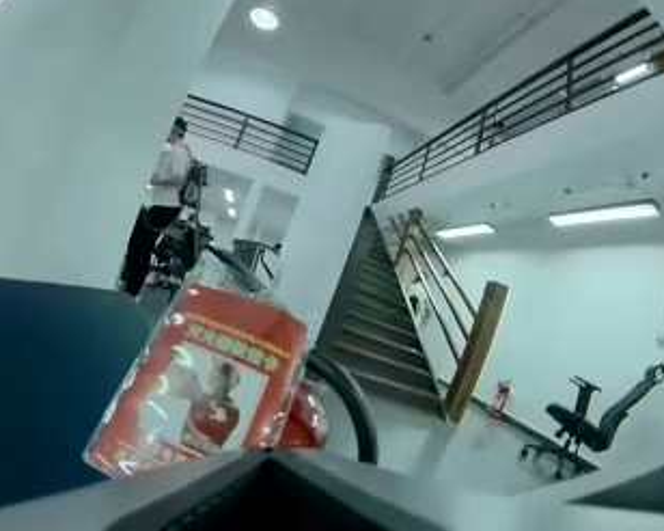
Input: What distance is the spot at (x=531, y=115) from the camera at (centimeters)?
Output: 311.2 centimeters
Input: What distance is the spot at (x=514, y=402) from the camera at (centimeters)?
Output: 343.8 centimeters
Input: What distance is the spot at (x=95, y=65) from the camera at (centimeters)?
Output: 28.2 centimeters
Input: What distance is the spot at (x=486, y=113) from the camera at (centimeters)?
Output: 395.3 centimeters
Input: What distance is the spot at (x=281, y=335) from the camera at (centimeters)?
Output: 18.8 centimeters
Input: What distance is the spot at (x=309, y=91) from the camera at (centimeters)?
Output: 576.8 centimeters
